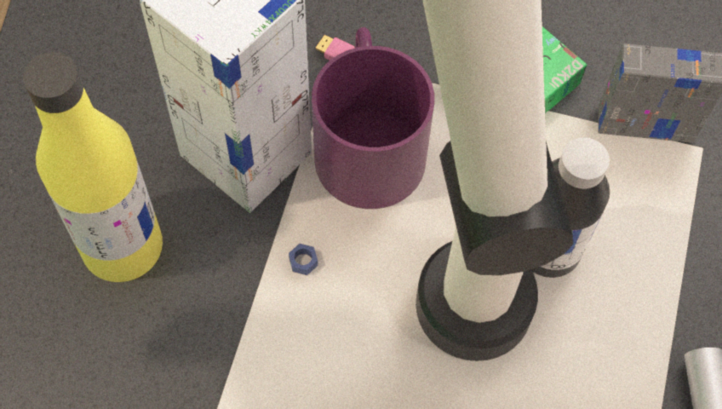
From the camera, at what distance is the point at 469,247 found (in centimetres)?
63.8

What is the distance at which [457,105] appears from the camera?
1.722 feet

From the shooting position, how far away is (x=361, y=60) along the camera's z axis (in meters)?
0.822

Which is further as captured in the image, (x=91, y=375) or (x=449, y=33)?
(x=91, y=375)

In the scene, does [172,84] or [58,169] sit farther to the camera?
[172,84]

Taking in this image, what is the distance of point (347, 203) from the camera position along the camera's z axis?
0.854 m

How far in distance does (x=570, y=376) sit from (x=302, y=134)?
25.9 centimetres

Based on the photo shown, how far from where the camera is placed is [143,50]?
3.005 ft

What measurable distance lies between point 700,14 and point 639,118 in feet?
0.461

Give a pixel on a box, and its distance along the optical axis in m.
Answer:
(660, 93), 0.827 m

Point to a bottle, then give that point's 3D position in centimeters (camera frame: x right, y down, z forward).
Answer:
(91,174), at (-16.4, -1.8, 69.3)

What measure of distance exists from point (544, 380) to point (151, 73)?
0.388m

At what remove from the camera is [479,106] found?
51.5cm

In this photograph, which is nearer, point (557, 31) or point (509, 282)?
point (509, 282)

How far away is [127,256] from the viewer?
2.600ft

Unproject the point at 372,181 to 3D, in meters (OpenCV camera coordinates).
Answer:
(0.008, -0.017, 0.814)

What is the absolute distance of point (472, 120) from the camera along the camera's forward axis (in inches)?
20.85

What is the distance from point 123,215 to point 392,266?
0.204 meters

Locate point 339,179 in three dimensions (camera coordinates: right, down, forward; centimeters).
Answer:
(-1.6, -1.8, 82.6)
